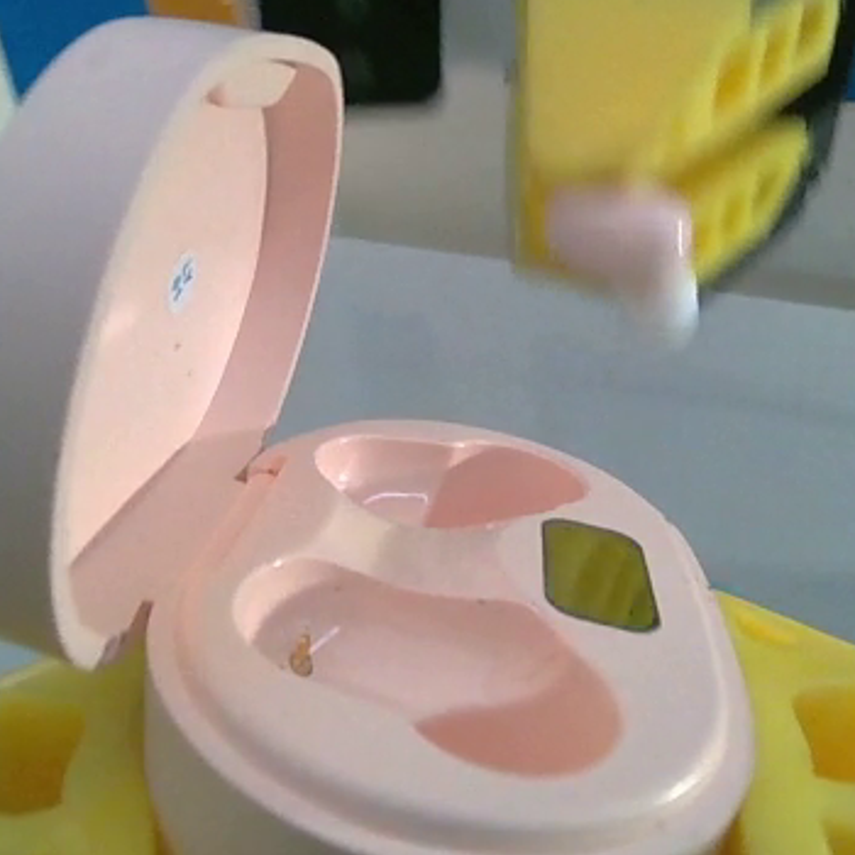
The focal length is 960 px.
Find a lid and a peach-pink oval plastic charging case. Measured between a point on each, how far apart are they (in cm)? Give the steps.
Lid: pixel (98, 213), depth: about 5.3 cm
Peach-pink oval plastic charging case: pixel (304, 597), depth: about 6.7 cm
Offset in the image plane: about 2.7 cm
Depth offset = 6.7 - 5.3 = 1.4 cm
Distance = sqrt(offset in the image plane^2 + depth offset^2) = sqrt(2.7^2 + 1.4^2) = 3.0 cm
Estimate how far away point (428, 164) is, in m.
0.900
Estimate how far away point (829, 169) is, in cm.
71.4
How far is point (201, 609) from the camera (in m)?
0.063
